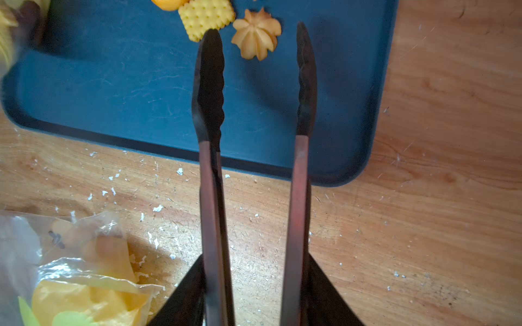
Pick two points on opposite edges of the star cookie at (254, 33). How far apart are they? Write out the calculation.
Real span ≈ 4.0 cm
Opposite edges: (240, 19), (272, 51)
Span in pixels = √((272 - 240)² + (51 - 19)²) = 45 px
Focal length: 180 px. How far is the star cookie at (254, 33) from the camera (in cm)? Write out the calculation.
Depth = focal length · real span / span in pixels = 180 · 4.0 / 45 = 16.0 cm
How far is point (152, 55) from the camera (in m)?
0.187
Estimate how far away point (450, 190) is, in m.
0.168
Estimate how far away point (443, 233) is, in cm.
16.9
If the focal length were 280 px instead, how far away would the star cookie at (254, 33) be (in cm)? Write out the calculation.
Depth = focal length · real span / span in pixels = 280 · 4.0 / 45 = 24.9 cm
